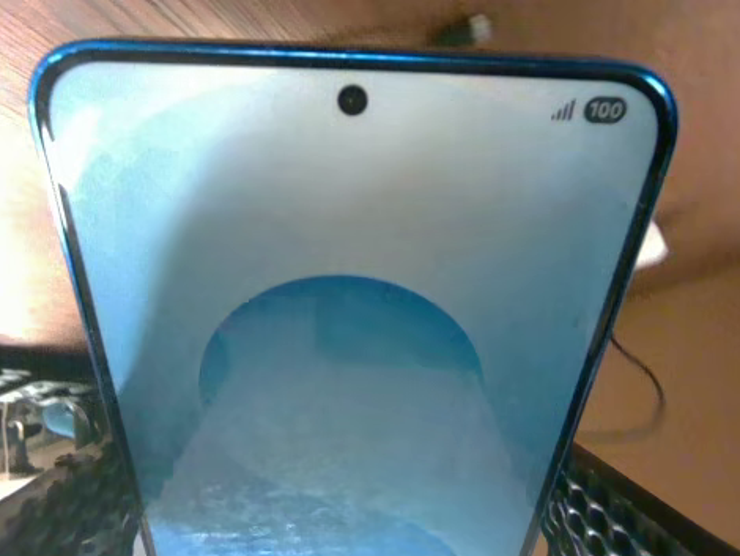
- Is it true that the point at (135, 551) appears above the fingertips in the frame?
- No.
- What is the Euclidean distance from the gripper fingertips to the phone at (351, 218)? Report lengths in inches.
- Something like 2.1 in.
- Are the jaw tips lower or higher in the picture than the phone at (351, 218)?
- In the picture, the jaw tips appear lower than the phone at (351, 218).
